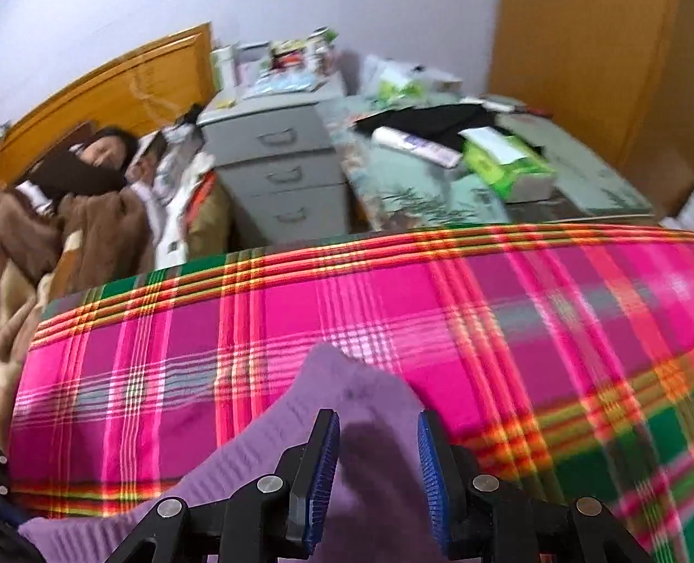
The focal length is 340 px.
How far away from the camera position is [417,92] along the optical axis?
0.699 metres

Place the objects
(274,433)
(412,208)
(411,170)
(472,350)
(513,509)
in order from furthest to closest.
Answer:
1. (411,170)
2. (412,208)
3. (472,350)
4. (274,433)
5. (513,509)

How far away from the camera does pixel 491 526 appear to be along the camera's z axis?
0.179 ft

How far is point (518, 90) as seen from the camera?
3.249 ft

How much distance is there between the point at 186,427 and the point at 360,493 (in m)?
0.099

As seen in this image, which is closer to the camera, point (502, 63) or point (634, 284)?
point (634, 284)

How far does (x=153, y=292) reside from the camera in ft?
0.728

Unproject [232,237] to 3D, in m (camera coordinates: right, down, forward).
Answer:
(-0.399, -0.160, 1.146)

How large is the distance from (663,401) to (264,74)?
1.156m

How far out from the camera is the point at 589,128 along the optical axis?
692 millimetres

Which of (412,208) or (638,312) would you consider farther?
(412,208)

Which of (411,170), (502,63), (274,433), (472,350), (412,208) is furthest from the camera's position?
(502,63)

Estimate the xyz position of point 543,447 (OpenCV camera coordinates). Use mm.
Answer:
(97, 80, 133)

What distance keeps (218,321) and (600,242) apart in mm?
303

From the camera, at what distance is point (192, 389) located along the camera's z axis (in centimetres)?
16.9

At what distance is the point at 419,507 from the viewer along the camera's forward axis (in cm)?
11.1

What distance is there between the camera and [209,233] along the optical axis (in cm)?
85.9

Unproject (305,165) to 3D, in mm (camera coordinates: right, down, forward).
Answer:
(-128, -350, 984)

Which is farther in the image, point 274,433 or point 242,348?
point 242,348

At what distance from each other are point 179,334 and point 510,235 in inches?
9.54

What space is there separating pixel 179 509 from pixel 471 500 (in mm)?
70

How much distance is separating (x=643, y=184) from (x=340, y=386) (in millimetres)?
1028

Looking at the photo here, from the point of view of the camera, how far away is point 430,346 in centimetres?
17.8
